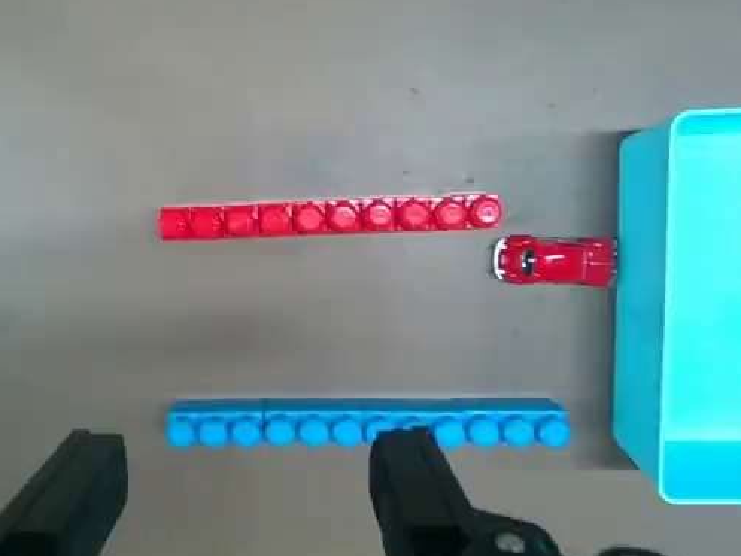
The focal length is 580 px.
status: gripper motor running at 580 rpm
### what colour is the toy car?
the toy car is red.

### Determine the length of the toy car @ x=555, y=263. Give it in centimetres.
10.8

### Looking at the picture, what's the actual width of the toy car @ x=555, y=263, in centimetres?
4.2

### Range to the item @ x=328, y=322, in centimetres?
57.7

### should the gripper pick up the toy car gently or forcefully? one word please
gently

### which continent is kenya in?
africa

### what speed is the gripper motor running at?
580 rpm

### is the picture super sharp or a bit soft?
a bit soft

